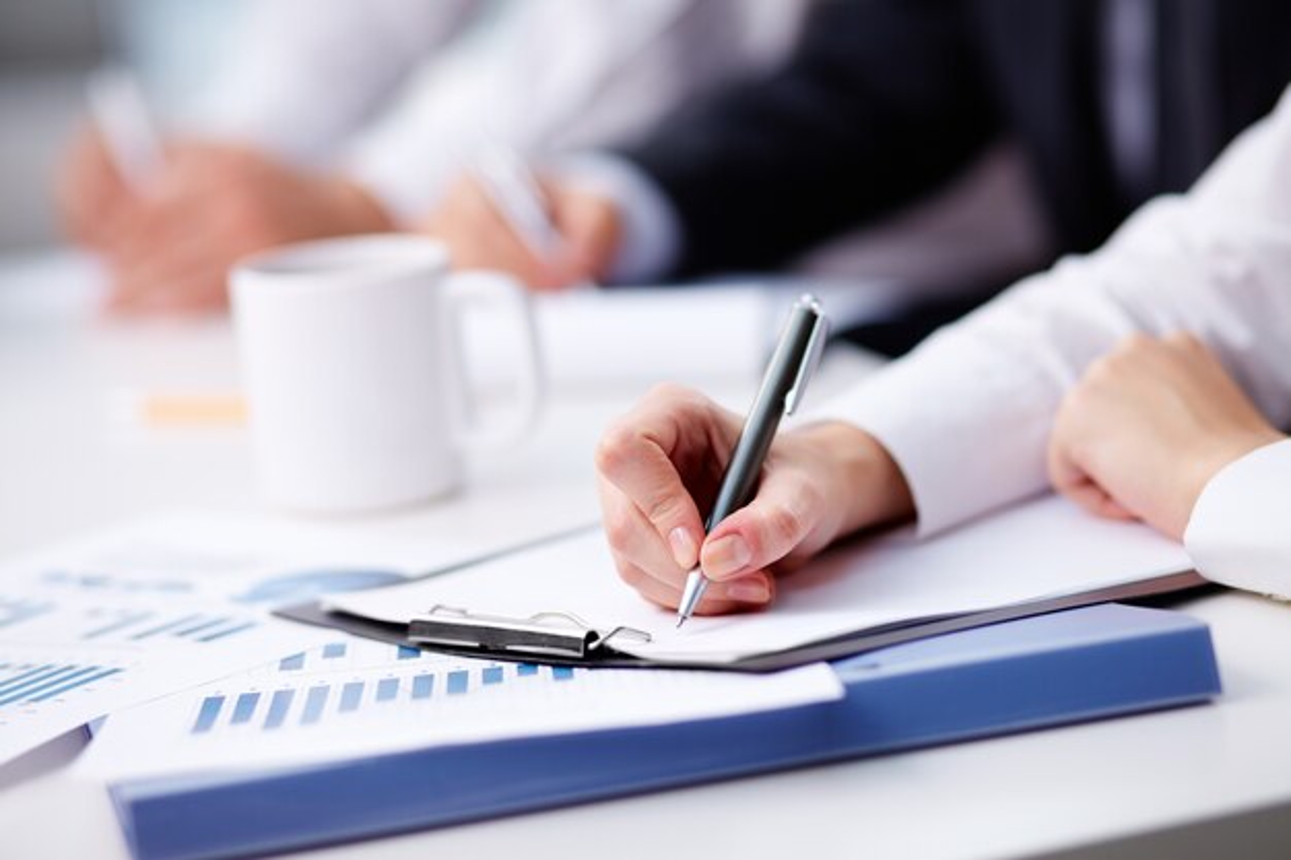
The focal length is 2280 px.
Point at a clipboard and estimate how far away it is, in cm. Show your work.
Pixel: (597, 646)
Endpoints: (275, 613), (1207, 588)
Span in the image = sqrt((1207 - 275)^2 + (613 - 588)^2) = 932 px
Physical span ≈ 28.0 cm
Depth = focal length * physical span / span in the image = 2280 * 28.0 / 932 = 68.5 cm
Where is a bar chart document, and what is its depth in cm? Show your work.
Pixel: (413, 708)
Endpoints: (97, 733), (834, 677)
Span in the image = sqrt((834 - 97)^2 + (733 - 677)^2) = 739 px
Physical span ≈ 20.8 cm
Depth = focal length * physical span / span in the image = 2280 * 20.8 / 739 = 64.2 cm
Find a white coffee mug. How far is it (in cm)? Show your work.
Pixel: (368, 372)
Endpoints: (240, 335), (537, 413)
Span in the image = sqrt((537 - 240)^2 + (413 - 335)^2) = 307 px
Physical span ≈ 12.4 cm
Depth = focal length * physical span / span in the image = 2280 * 12.4 / 307 = 92.1 cm
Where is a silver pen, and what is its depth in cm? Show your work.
Pixel: (764, 423)
Endpoints: (677, 625), (813, 295)
Span in the image = sqrt((813 - 677)^2 + (625 - 295)^2) = 357 px
Physical span ≈ 11.3 cm
Depth = focal length * physical span / span in the image = 2280 * 11.3 / 357 = 72.2 cm
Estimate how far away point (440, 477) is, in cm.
94.4
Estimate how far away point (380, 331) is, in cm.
91.3
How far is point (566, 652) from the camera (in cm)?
67.3
